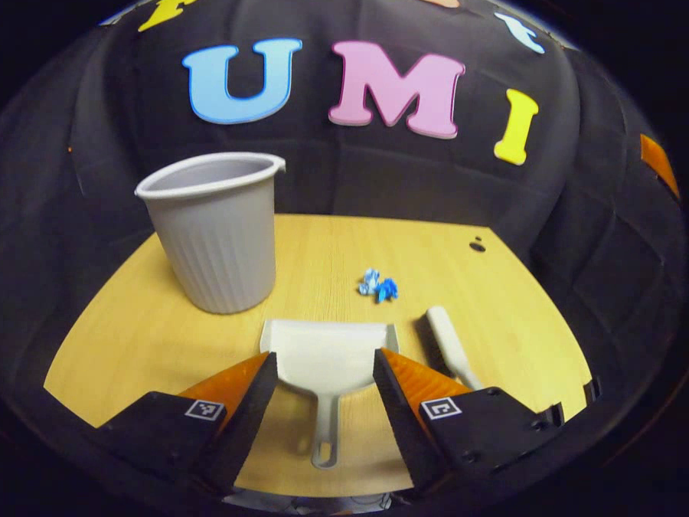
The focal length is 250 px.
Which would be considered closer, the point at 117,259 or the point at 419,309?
the point at 419,309

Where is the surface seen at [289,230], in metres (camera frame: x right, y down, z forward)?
(-0.150, -0.089, 0.656)

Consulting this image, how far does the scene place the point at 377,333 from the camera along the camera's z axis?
0.38 meters

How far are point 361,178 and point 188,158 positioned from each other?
51.0 centimetres

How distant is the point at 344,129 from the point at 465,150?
36.5 centimetres

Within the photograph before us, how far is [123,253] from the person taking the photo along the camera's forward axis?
66.8cm

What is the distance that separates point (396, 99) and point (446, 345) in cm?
63.0

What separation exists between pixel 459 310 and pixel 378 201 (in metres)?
0.42

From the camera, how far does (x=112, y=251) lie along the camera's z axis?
64.3 cm

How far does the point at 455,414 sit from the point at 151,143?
0.87 metres

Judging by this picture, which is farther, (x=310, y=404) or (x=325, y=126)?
(x=325, y=126)

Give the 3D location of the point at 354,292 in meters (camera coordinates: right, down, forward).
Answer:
(0.021, 0.075, 0.476)

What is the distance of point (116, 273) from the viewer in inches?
16.09

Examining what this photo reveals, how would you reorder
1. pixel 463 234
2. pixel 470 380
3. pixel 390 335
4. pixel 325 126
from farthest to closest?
pixel 463 234 → pixel 325 126 → pixel 390 335 → pixel 470 380

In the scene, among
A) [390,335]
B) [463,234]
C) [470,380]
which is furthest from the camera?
[463,234]

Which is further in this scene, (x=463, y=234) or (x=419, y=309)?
(x=463, y=234)

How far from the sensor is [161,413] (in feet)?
0.17

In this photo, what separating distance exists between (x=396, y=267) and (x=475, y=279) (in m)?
0.21

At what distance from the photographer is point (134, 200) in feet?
1.89

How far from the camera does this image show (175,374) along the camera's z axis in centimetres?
26.0

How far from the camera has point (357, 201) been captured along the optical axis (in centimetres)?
69.9

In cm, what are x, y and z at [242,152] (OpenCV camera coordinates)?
(-27.2, -33.3, 56.9)

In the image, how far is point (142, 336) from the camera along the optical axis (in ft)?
0.97
